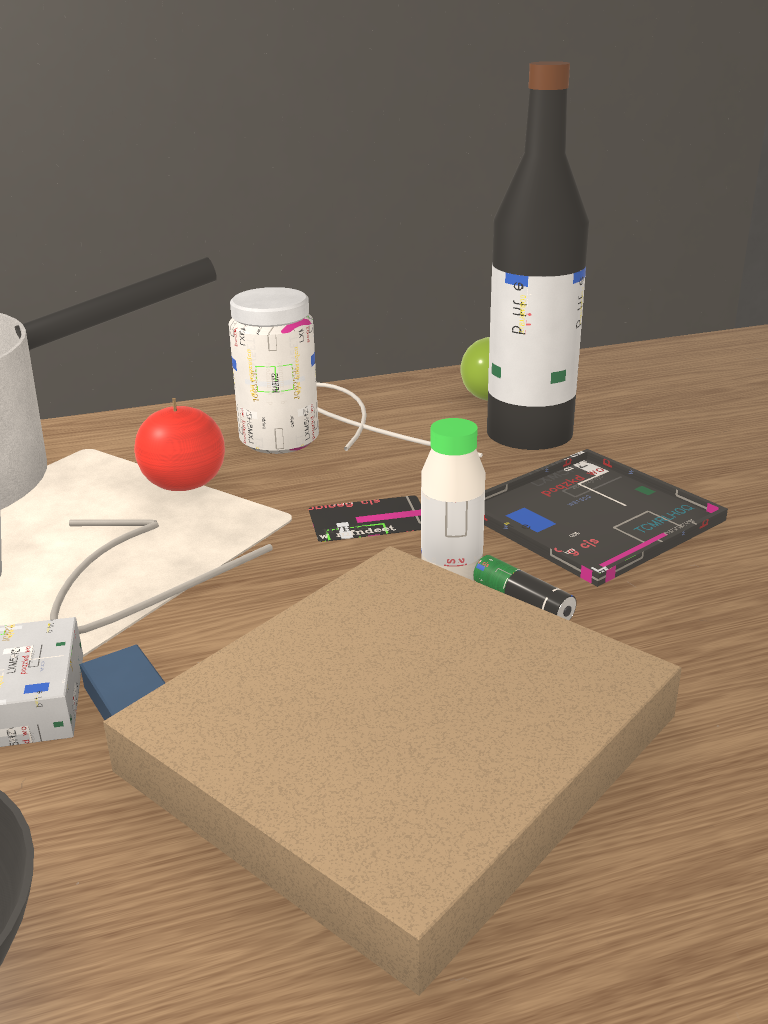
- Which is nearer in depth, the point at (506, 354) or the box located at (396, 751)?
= box located at (396, 751)
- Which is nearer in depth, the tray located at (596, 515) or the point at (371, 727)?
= point at (371, 727)
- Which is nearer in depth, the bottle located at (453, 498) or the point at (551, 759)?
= point at (551, 759)
